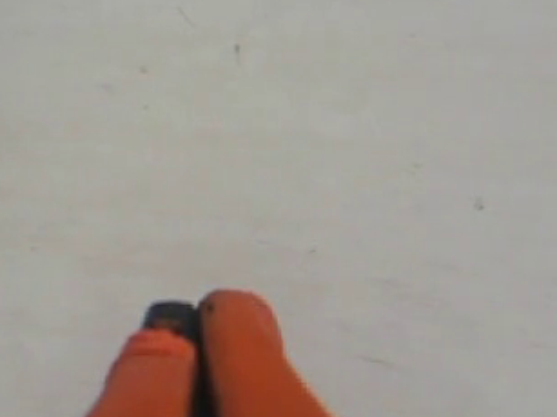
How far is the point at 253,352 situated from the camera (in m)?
0.102

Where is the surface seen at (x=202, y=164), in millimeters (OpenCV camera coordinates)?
(-36, -21, 425)

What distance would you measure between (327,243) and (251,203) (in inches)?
1.67

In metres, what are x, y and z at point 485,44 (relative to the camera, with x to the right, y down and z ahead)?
(0.113, -0.091, 0.499)

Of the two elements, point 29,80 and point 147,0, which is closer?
point 29,80

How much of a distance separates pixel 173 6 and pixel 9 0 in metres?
0.114

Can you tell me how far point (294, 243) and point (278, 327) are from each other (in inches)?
1.82

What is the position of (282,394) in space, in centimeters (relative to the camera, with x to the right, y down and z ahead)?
(0.0, 1.9, 9.4)

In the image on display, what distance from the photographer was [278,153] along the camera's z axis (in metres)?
0.431

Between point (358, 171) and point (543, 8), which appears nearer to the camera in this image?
point (358, 171)

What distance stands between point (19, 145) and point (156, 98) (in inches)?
3.05

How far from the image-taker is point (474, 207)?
39.5 cm

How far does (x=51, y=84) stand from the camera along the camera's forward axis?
487 millimetres

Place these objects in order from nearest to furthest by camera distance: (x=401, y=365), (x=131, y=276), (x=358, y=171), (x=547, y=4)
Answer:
(x=401, y=365) < (x=131, y=276) < (x=358, y=171) < (x=547, y=4)

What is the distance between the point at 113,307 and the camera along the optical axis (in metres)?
0.356

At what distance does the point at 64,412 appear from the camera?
318 millimetres

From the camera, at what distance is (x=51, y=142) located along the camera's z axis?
44.4 centimetres

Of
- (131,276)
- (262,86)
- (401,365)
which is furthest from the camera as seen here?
(262,86)

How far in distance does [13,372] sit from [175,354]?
9.91 inches

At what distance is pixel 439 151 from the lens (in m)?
0.428

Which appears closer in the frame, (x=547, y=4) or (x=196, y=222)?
(x=196, y=222)

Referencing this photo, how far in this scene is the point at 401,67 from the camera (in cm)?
48.5

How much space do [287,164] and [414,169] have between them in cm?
5.8
